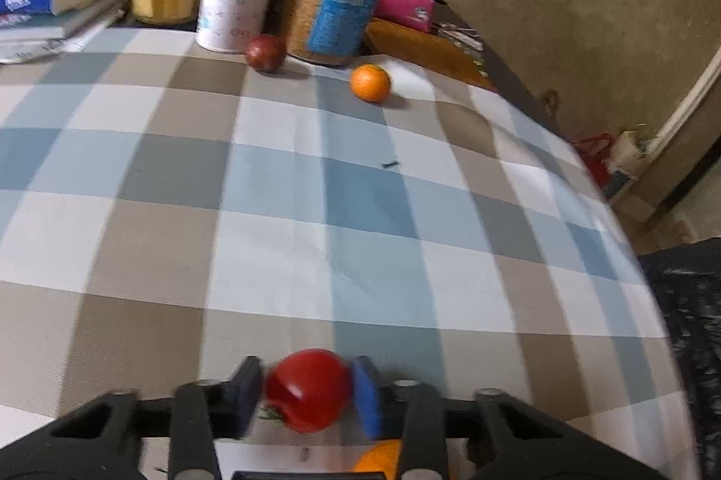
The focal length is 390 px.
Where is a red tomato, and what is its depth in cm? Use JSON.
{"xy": [308, 387], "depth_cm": 14.3}
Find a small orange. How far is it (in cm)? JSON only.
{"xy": [368, 79], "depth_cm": 31.0}
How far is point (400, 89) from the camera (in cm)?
35.5
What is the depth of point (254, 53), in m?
0.294
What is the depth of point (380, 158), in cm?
28.2
